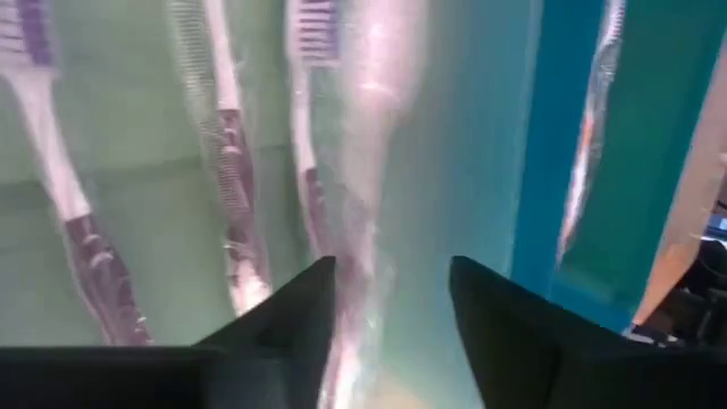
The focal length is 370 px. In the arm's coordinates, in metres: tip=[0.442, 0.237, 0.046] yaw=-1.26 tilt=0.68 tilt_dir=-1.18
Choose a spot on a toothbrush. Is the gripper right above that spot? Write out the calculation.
Toothbrush: pixel (28, 72)
Spot straight below the gripper: (313, 228)
Offset right in the picture ≈ -0.074 m
Offset up in the picture ≈ 0.056 m
Picture right, in the arm's axes = (cos(yaw), sin(yaw)) = (cos(-1.26), sin(-1.26)) = (0.306, -0.952)
Picture up, in the arm's axes = (-sin(yaw), cos(yaw)) = (0.952, 0.306)
Move = offset right × picture right + offset up × picture up = -0.074 × (0.306, -0.952) + 0.056 × (0.952, 0.306) = (0.031, 0.088) m
Target = tip + move = (0.442, 0.237) + (0.031, 0.088) = (0.473, 0.325) m
Length of the move = √(0.031² + 0.088²) = 0.093 m
Lined up (within 0.02 m)? 0.093 ≥ 0.02, so no
